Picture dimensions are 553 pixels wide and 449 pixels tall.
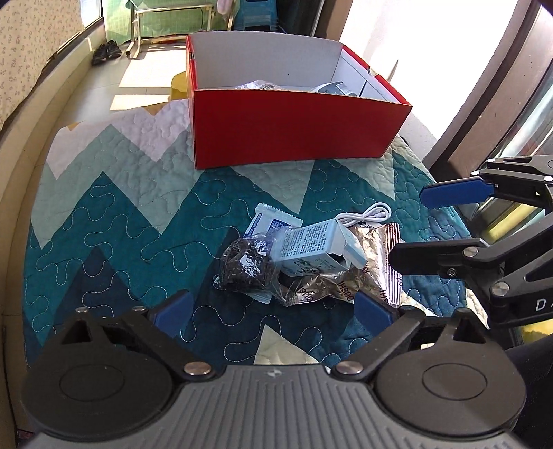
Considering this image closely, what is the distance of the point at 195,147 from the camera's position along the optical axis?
26.3 centimetres

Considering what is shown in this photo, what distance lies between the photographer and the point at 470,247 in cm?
9.1

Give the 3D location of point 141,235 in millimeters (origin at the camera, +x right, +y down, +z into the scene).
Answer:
(-132, 5, 237)

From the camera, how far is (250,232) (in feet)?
0.809

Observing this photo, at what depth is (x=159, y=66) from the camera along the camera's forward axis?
3.908 feet

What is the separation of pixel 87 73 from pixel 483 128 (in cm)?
201.2

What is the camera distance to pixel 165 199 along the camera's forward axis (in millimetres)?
265

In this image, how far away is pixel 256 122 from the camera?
25.5 centimetres

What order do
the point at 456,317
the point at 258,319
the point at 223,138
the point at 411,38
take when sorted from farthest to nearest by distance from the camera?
the point at 411,38, the point at 223,138, the point at 258,319, the point at 456,317

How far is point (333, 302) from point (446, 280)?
0.546 ft

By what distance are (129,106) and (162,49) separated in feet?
2.598

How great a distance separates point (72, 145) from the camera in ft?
0.925

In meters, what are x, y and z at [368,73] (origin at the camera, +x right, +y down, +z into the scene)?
(0.152, -0.249, 0.338)

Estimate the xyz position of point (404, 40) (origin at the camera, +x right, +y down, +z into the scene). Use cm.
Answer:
(45.9, -66.3, 63.4)

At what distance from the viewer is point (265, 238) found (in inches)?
8.67

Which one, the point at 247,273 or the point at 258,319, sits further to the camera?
the point at 258,319

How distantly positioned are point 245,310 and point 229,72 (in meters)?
0.380

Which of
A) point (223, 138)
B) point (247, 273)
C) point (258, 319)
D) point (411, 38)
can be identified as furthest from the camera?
point (411, 38)

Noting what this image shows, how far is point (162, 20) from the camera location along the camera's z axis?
1.294m

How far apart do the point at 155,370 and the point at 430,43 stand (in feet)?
3.138

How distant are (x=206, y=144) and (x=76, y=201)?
172mm

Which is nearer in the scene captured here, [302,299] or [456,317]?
[456,317]

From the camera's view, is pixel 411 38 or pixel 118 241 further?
pixel 411 38
